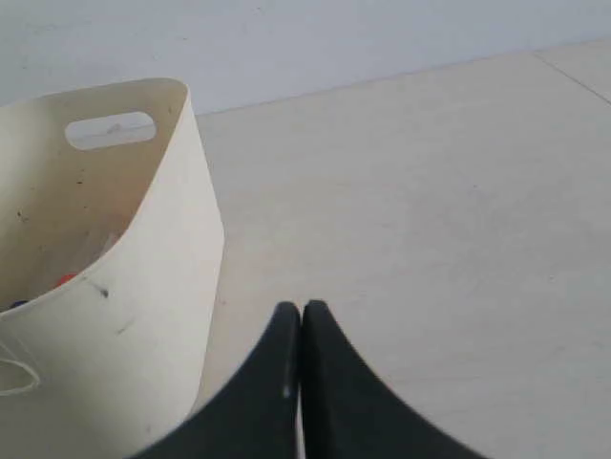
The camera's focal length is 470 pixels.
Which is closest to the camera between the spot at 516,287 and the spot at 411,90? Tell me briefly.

The spot at 516,287 sits closer.

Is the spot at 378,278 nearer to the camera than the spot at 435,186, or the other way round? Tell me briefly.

The spot at 378,278 is in front.

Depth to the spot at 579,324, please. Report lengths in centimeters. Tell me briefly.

The depth is 29.7 centimetres.

